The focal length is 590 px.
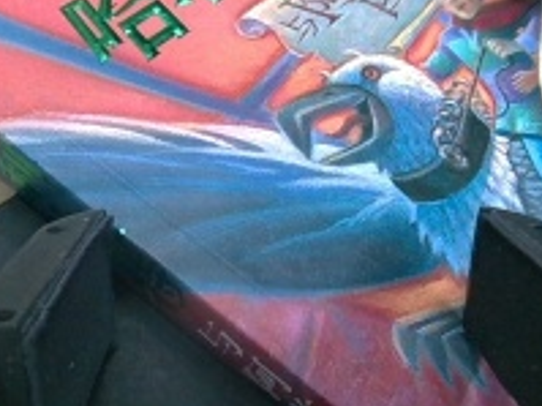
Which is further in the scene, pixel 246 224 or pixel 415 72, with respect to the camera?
pixel 415 72

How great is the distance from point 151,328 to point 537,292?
0.057 m

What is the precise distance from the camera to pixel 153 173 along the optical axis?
0.326 feet

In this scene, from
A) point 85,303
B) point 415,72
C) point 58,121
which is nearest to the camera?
point 85,303

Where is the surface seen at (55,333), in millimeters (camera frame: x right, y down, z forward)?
(-26, 16, 69)

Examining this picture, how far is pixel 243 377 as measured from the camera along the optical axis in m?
0.092

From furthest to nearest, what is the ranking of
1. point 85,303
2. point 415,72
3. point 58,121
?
point 415,72 > point 58,121 > point 85,303

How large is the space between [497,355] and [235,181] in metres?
0.049

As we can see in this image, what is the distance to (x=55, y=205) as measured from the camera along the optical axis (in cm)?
9.9

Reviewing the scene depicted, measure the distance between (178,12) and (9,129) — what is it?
0.155 feet

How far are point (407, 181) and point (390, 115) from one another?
0.018 meters

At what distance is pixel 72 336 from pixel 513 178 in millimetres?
90

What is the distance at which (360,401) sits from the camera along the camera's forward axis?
0.279 ft

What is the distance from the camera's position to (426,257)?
10.1 cm

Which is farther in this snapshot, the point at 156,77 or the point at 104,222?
the point at 156,77

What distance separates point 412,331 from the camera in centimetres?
9.3

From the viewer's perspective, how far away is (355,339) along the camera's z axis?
9.0cm

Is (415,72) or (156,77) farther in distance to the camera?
(415,72)

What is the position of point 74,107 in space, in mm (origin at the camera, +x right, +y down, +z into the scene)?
(-35, -17, 103)

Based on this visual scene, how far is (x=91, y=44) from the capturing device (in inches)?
4.53

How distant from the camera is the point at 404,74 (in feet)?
0.434

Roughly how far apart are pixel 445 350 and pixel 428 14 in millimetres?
91

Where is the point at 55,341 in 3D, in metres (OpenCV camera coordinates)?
(-0.026, 0.017, 0.069)
